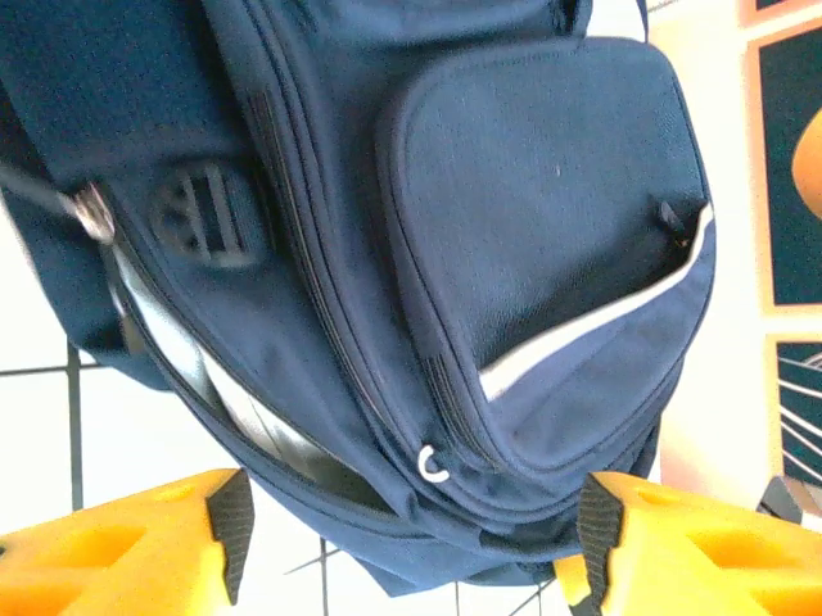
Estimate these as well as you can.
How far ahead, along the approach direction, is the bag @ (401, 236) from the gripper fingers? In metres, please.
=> 0.073 metres.
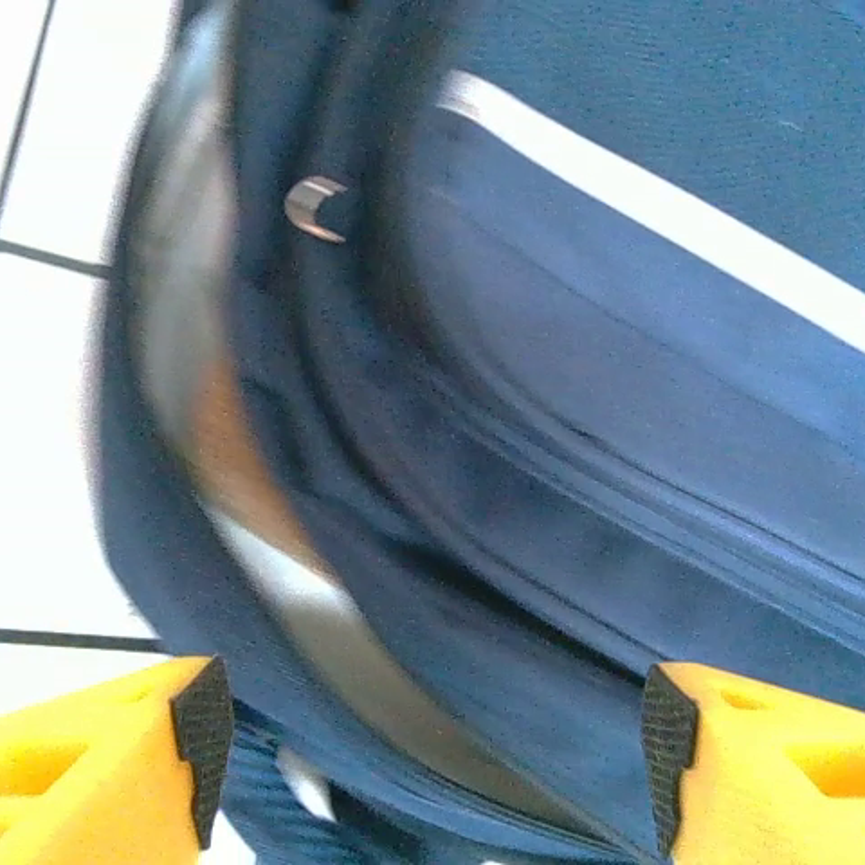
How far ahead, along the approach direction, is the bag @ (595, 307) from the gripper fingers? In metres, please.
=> 0.081 metres.
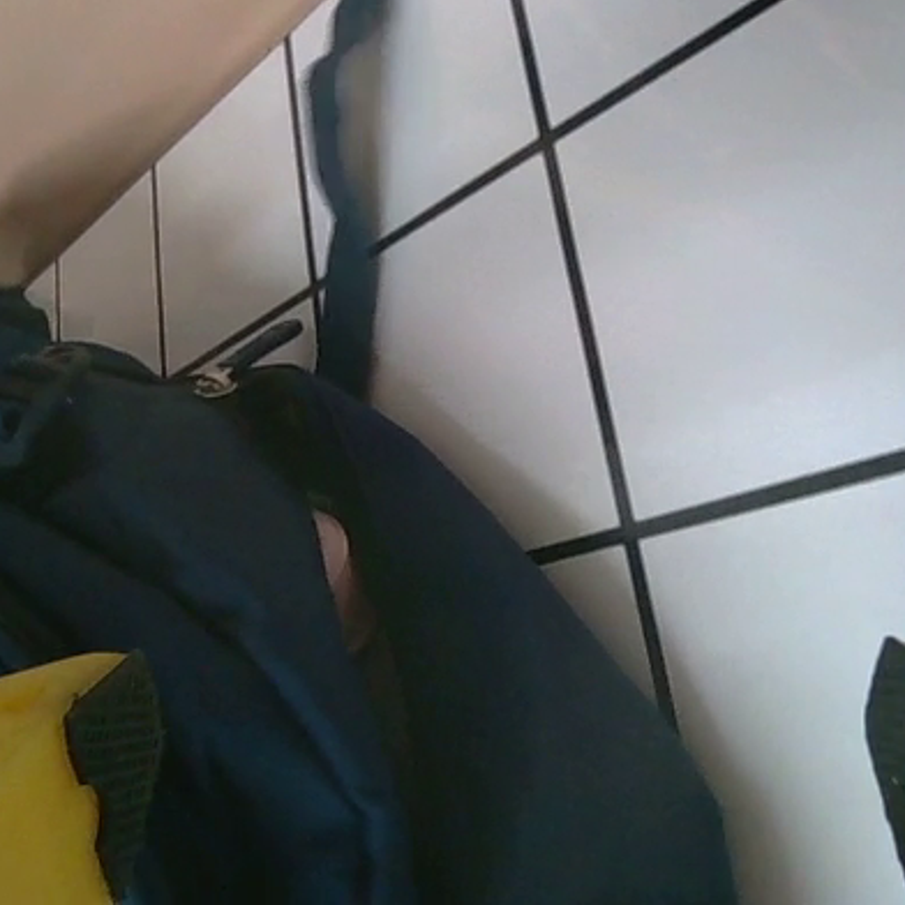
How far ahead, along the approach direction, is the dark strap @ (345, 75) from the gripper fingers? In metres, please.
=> 0.236 metres.
